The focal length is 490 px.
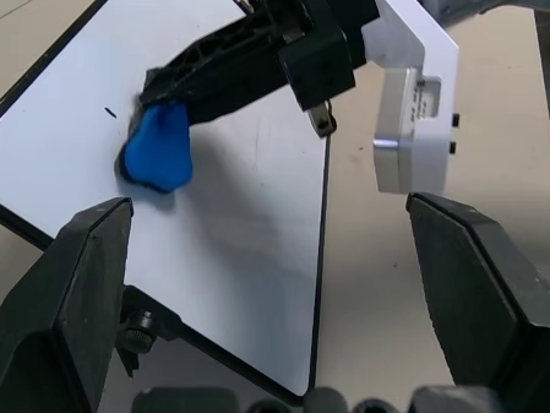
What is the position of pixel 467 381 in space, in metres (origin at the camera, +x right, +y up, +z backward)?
(0.036, -0.033, -0.096)

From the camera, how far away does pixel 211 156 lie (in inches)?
10.78

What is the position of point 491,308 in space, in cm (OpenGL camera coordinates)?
(3.7, -1.8, -8.8)

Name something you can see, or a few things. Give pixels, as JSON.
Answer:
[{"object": "eraser", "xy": [157, 148]}]

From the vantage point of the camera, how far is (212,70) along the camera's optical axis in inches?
9.13

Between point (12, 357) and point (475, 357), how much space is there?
0.258 feet

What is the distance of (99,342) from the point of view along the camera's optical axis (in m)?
0.09

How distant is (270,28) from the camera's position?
22.7 cm

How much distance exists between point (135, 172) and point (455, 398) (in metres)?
0.17

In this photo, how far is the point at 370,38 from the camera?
22.5 cm

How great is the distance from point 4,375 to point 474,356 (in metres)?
0.08

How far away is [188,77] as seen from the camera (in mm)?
231

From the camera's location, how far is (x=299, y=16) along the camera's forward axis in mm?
220

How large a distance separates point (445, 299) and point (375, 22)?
0.15 metres

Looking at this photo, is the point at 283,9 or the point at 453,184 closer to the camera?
the point at 283,9

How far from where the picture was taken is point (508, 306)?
83 millimetres

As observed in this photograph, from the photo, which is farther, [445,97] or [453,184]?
[453,184]
